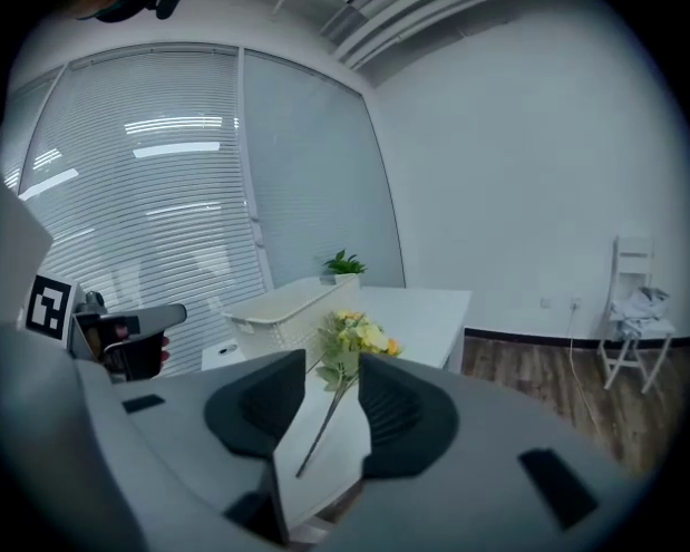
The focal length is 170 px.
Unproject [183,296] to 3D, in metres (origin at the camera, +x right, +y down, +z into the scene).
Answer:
(-0.569, 0.074, 0.452)

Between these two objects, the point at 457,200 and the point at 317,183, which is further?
the point at 457,200

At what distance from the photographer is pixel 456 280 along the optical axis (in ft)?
4.078

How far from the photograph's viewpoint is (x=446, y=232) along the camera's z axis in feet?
3.932

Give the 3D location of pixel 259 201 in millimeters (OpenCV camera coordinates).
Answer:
(-362, -317, 629)

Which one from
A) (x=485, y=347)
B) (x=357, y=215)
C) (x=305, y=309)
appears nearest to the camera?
(x=305, y=309)

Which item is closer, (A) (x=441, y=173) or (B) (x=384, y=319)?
(B) (x=384, y=319)

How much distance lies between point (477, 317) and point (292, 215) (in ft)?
5.202

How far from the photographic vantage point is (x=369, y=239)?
42.83 inches

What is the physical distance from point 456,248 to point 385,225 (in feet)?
1.971

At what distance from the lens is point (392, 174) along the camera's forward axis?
4.120 ft

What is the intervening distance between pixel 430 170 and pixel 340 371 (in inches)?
58.69

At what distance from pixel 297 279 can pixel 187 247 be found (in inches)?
18.28

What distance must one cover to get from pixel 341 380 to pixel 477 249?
1377 mm

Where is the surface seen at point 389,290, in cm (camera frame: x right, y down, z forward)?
(20.6, 6.7, 76.6)

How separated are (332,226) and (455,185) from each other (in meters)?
1.018

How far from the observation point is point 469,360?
3.579ft

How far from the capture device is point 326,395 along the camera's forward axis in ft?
0.858

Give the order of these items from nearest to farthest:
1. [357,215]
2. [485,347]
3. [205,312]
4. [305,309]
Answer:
[305,309] → [205,312] → [357,215] → [485,347]

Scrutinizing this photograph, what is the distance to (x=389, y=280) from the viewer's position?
1.238m

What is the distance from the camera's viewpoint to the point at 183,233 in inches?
17.68

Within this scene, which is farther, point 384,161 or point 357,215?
point 384,161

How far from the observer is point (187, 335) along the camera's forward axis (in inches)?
17.85
